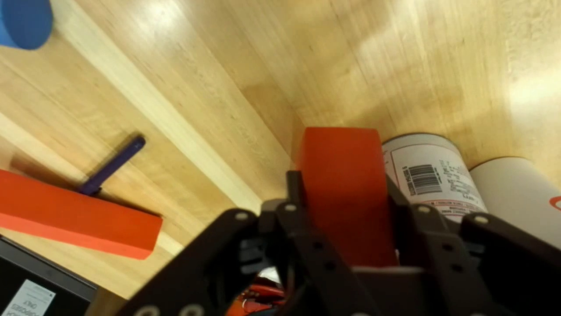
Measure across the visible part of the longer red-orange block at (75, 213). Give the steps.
Actual span ≈ 4.6 cm
Edges: (68, 243), (81, 194)
Span in pixels = √((81 - 68)² + (243 - 194)²) = 51 px
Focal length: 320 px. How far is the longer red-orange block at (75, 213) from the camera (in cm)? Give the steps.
Distance from the camera = focal length · actual span / span in pixels = 320 · 4.6 / 51 = 28.9 cm
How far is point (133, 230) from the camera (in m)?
0.31
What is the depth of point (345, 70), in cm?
20.5
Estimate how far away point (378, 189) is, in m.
0.14
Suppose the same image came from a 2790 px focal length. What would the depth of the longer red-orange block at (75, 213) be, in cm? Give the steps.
Distance from the camera = focal length · actual span / span in pixels = 2790 · 4.6 / 51 = 251.6 cm
